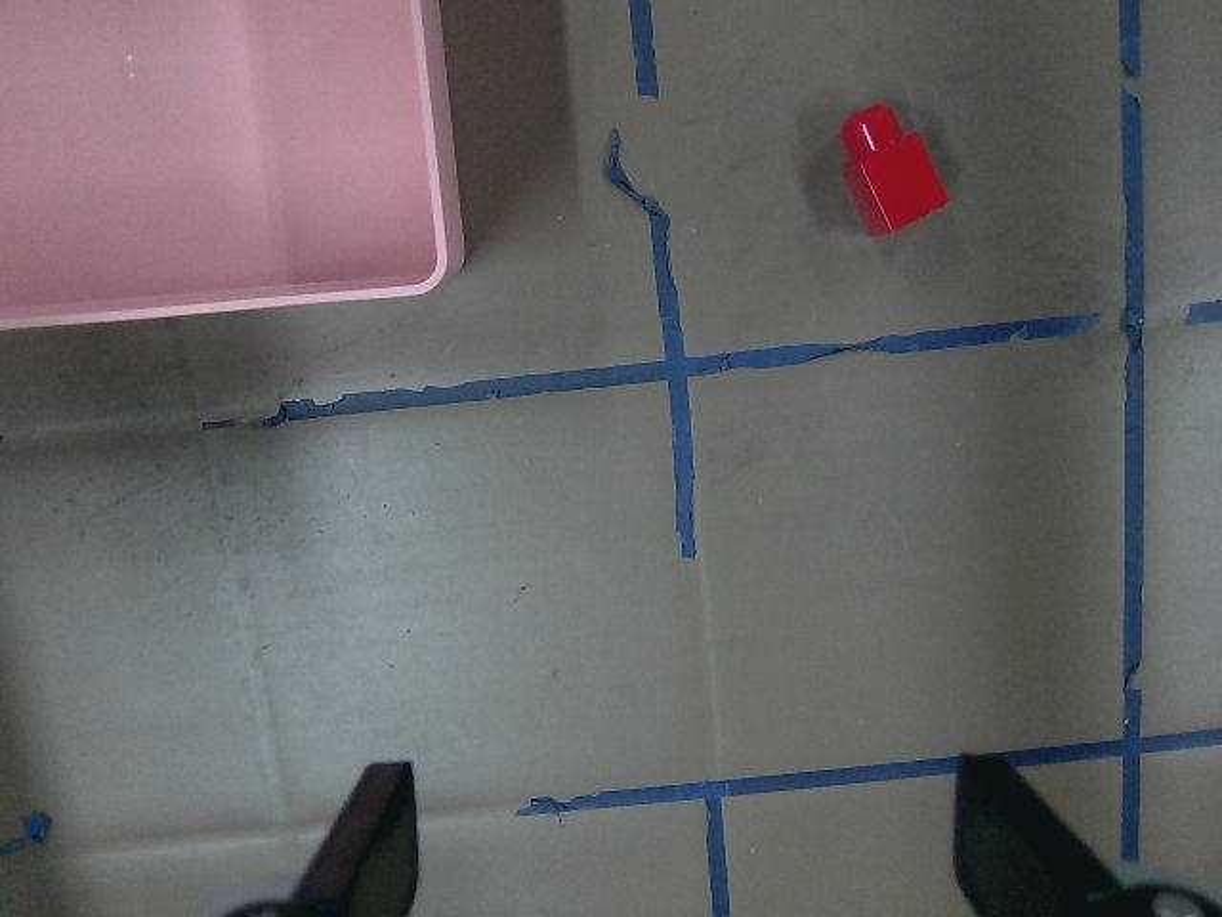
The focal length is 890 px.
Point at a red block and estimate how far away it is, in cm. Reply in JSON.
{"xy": [892, 167], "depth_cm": 41.4}
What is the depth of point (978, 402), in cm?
46.5
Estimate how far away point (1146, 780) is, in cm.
50.4
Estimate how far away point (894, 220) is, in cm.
41.8
